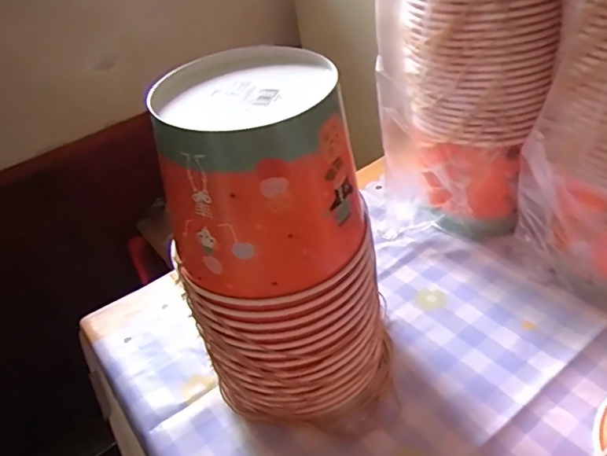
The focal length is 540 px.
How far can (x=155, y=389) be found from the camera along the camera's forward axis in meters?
0.522

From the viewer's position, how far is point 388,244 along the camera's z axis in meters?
0.652

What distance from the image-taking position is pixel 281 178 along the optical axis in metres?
0.344

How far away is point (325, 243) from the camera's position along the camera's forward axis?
15.29 inches

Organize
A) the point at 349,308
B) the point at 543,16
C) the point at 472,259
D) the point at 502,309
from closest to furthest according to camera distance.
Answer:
1. the point at 349,308
2. the point at 543,16
3. the point at 502,309
4. the point at 472,259

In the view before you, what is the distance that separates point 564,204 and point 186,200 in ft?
1.093

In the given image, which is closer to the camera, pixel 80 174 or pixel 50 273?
pixel 80 174

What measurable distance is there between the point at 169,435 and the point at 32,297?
0.715 m

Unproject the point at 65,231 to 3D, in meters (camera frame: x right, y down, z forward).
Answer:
(-0.455, 0.007, 1.030)

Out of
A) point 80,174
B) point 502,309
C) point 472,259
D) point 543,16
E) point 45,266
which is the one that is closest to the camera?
point 543,16

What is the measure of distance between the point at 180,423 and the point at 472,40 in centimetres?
43.8

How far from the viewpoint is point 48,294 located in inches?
42.54

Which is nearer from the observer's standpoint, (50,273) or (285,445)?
(285,445)

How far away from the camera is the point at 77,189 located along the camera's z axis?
987 millimetres

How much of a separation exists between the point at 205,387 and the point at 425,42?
390 millimetres

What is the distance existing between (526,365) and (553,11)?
316 millimetres

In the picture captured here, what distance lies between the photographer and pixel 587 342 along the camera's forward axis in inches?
19.50

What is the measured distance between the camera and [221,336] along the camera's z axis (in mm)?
433

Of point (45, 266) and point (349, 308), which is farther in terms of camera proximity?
point (45, 266)

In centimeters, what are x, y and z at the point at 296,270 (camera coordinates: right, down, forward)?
(-0.5, 3.1, 38.7)

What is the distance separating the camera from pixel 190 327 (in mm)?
577

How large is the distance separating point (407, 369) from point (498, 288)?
0.147 metres

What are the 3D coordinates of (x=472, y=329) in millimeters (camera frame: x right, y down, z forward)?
(165, 100, 527)
